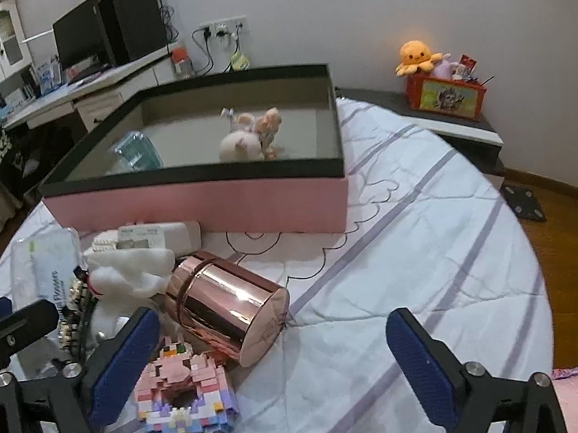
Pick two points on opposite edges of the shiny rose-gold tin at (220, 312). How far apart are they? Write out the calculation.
Real size ≈ 4.2 cm
Edges: (205, 342), (244, 268)
Size in pixels = sqrt((244 - 205)^2 + (342 - 268)^2) = 84 px
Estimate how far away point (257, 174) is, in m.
0.169
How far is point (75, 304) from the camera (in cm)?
13.0
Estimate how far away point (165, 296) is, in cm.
13.6
